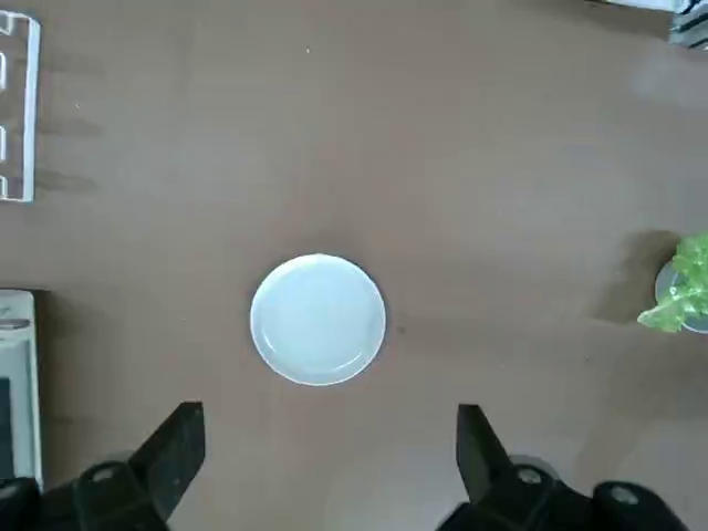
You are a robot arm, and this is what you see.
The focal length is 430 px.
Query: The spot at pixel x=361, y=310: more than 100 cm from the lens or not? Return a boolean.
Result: false
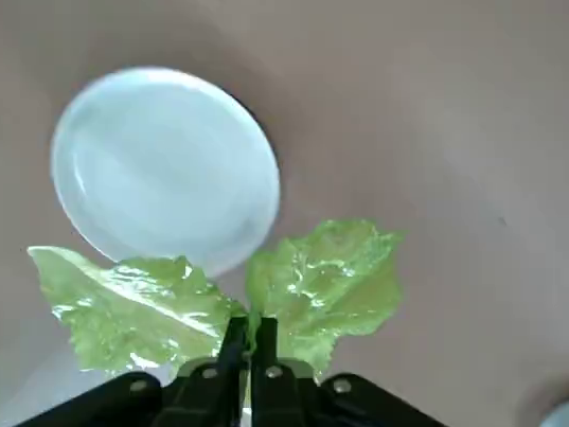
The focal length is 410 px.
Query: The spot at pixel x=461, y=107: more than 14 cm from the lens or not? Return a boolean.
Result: true
